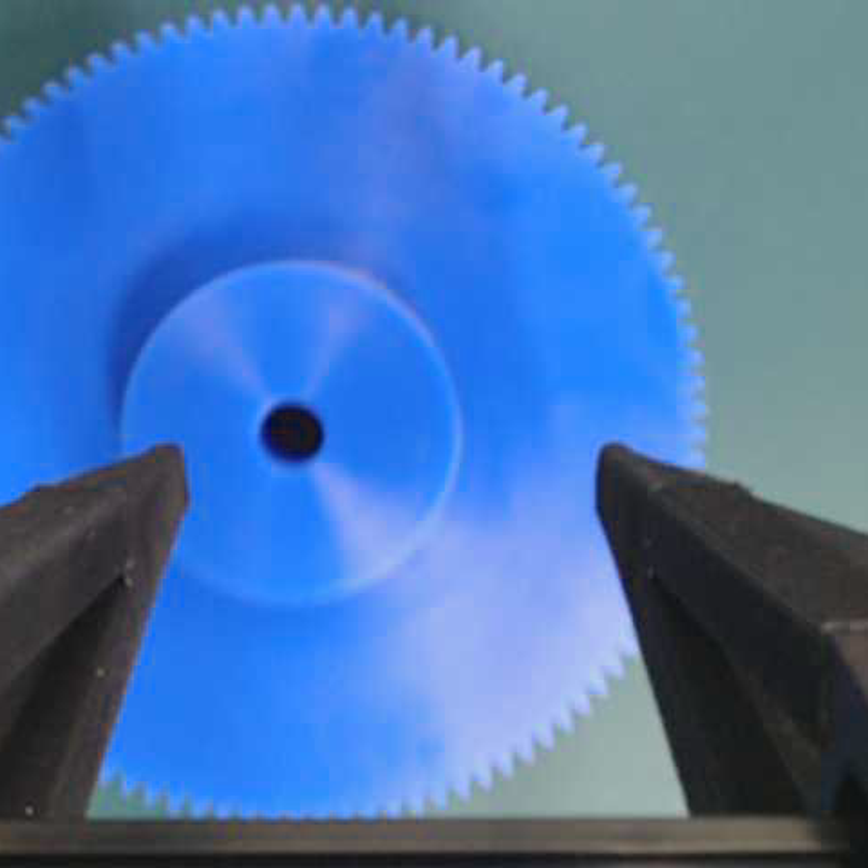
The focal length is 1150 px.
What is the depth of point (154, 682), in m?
0.214
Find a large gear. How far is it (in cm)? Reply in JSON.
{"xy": [301, 434], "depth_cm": 20.8}
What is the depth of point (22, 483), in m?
0.210
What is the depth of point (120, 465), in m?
0.150
